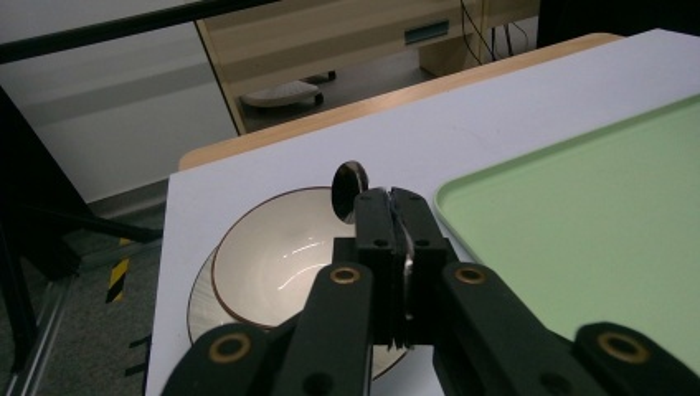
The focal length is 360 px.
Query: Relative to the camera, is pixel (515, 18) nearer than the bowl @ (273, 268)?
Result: no
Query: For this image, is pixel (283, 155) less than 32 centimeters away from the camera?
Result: no
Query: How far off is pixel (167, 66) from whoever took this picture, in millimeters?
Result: ~1247 millimeters
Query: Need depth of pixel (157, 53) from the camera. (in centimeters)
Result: ~121.6 centimeters
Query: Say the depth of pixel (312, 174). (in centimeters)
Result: ~40.9 centimeters
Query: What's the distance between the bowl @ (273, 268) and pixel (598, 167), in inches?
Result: ~12.5 inches
